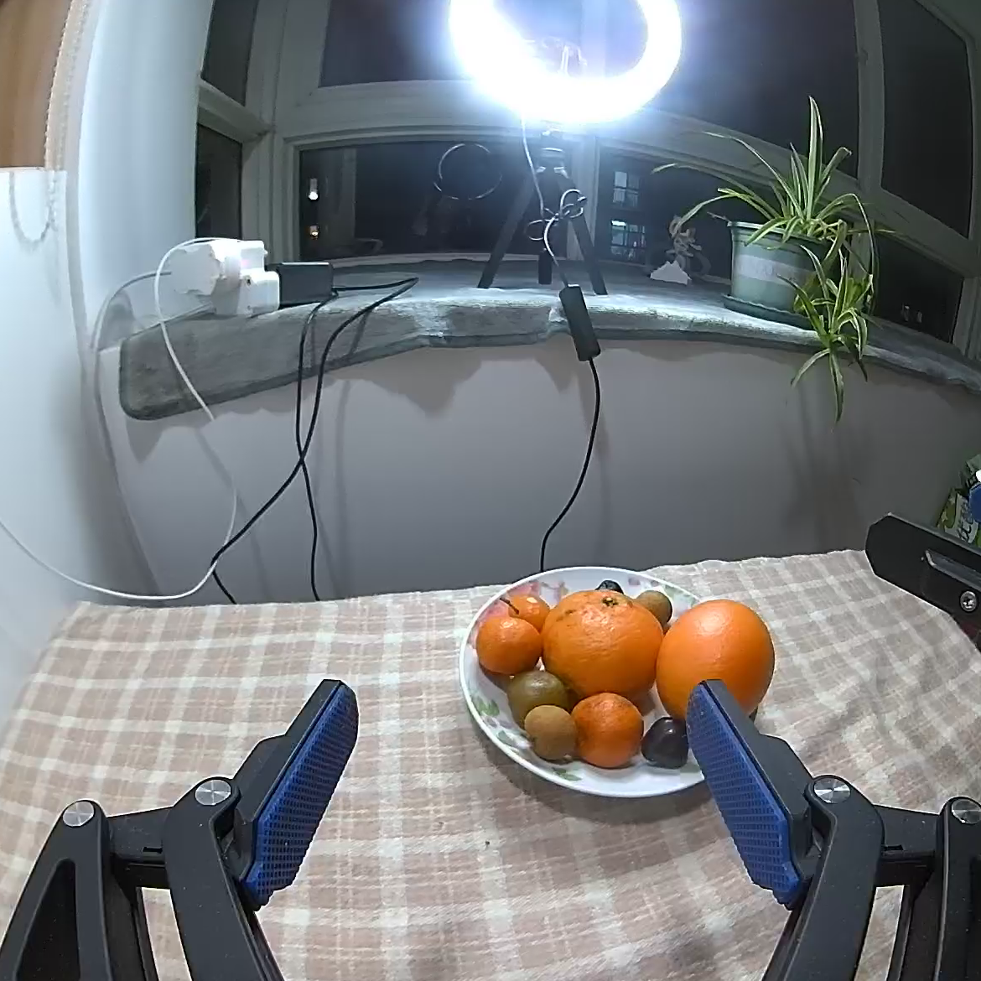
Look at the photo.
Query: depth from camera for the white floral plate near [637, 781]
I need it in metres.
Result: 0.232 metres
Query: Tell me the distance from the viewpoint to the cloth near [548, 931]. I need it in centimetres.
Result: 18.6 centimetres
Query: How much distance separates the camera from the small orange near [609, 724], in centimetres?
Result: 24.1 centimetres
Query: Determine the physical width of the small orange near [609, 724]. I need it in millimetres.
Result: 34 millimetres
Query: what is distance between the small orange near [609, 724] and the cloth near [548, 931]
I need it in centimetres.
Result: 10.7 centimetres
